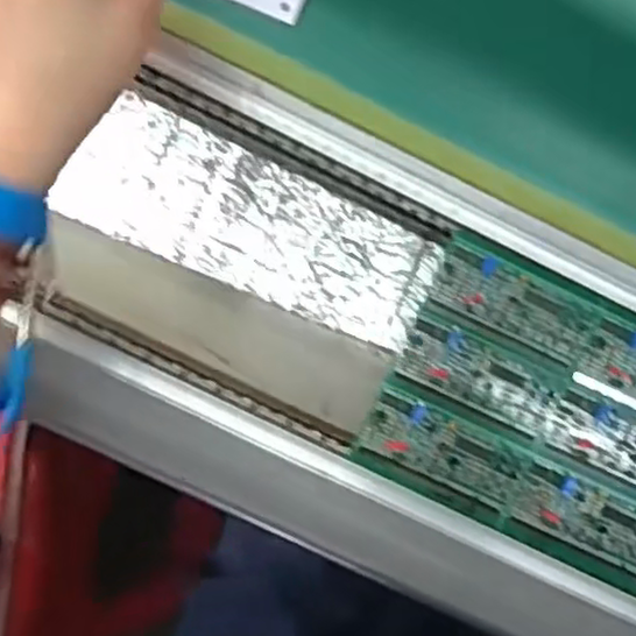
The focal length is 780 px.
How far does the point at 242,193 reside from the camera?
1.654 feet

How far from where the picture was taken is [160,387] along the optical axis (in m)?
0.394

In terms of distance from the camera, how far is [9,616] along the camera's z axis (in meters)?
0.707

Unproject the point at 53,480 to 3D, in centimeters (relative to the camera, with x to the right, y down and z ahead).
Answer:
(-22.2, 14.4, 72.6)

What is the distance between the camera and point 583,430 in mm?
378

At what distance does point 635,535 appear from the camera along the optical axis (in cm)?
37.2

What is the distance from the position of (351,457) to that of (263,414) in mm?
49

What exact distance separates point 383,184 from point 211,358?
183mm

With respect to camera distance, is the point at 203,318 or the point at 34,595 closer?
the point at 203,318

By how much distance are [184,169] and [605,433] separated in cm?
29.8

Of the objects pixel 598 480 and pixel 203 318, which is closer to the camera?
pixel 598 480

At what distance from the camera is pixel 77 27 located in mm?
320

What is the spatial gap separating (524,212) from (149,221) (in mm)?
237

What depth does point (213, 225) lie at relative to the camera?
0.507 meters

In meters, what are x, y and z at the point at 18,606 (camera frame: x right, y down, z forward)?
(-0.247, 0.247, 0.709)

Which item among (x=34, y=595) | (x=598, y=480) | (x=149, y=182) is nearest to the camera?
(x=598, y=480)

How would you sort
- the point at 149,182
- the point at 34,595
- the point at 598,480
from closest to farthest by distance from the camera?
the point at 598,480
the point at 149,182
the point at 34,595

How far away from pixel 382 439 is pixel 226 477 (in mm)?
79

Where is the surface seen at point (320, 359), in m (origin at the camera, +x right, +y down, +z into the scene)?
(0.005, 0.028, 0.523)

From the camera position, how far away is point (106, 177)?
1.673 feet

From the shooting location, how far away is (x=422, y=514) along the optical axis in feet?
1.261

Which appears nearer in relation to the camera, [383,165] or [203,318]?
[383,165]

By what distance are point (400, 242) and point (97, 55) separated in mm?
215
